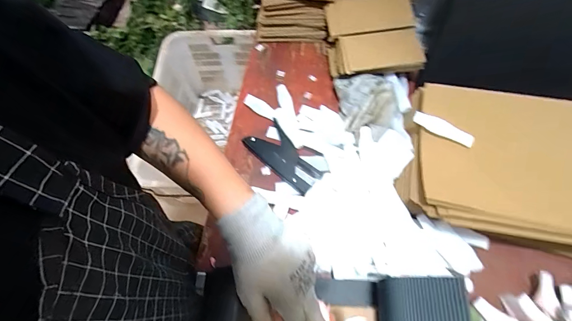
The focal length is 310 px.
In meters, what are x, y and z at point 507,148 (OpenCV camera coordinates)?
(0.400, -0.022, 0.568)

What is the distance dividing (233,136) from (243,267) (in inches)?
13.21

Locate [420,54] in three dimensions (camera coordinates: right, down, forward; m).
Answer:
(0.253, -0.199, 0.592)

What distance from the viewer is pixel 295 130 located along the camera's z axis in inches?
23.11

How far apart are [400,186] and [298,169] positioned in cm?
16.7

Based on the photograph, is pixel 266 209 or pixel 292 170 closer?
pixel 266 209

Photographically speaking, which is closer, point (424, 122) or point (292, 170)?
point (424, 122)

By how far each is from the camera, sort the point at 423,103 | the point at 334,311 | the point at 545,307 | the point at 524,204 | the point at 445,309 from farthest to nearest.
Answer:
the point at 524,204
the point at 423,103
the point at 545,307
the point at 334,311
the point at 445,309

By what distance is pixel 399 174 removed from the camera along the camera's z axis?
0.500 metres

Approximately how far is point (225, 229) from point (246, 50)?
123.6 cm

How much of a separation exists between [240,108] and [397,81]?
301mm

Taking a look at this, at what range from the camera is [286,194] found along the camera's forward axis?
54.4 centimetres

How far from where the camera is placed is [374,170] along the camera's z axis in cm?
51.1

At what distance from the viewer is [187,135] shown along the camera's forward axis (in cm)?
34.6

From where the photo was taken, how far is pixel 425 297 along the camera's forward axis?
29.1 cm

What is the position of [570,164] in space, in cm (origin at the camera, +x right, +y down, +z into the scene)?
(49.0, 0.6, 54.2)

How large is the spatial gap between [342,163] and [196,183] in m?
0.290

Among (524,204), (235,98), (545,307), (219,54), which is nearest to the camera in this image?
(545,307)

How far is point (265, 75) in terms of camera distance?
0.665 m

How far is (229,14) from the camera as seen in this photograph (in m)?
1.846

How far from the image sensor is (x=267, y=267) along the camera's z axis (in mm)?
297

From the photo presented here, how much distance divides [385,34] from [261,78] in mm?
259

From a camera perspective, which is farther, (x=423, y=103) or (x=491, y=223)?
(x=423, y=103)
